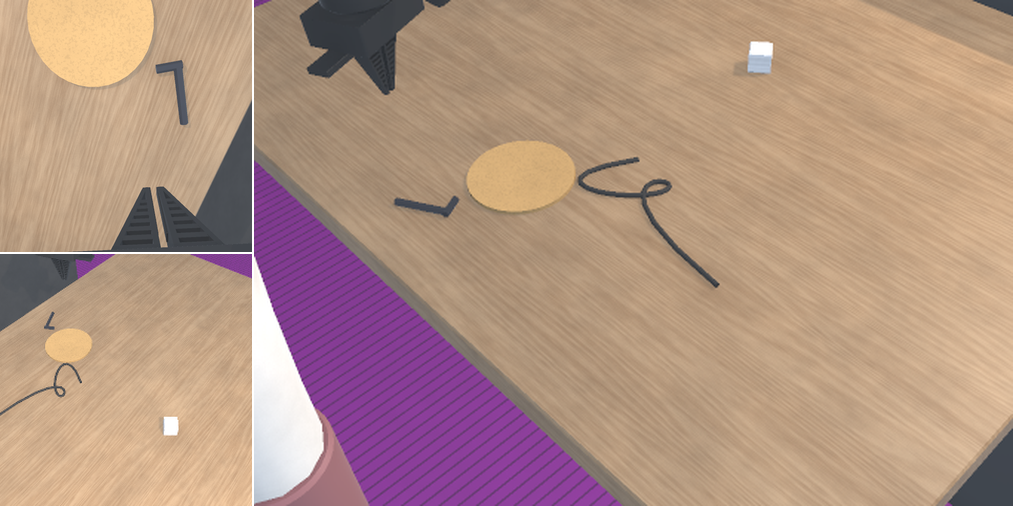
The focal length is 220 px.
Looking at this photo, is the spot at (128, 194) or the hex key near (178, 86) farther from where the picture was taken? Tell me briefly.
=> I'd go with the spot at (128, 194).
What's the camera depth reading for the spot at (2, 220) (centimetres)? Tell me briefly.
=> Its depth is about 23.3 centimeters.
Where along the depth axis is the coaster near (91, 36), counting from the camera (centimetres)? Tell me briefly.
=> Maybe 18.1 centimeters.
